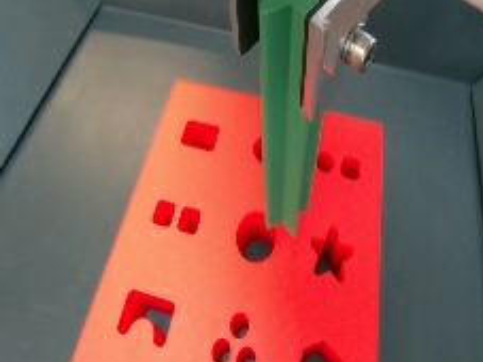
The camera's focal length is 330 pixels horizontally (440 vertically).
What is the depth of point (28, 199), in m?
0.37
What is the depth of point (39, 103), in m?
0.42
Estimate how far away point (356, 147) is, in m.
0.33
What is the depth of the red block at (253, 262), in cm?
28.5
